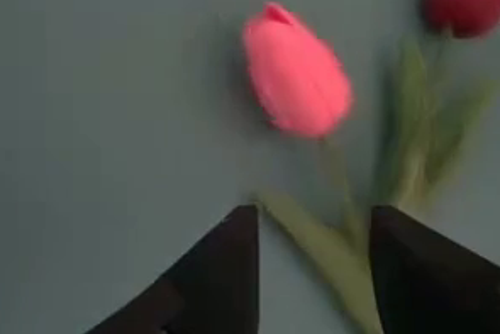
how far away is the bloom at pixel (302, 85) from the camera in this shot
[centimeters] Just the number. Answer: 18.6
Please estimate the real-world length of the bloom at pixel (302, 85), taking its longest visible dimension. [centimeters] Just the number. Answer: 4.8
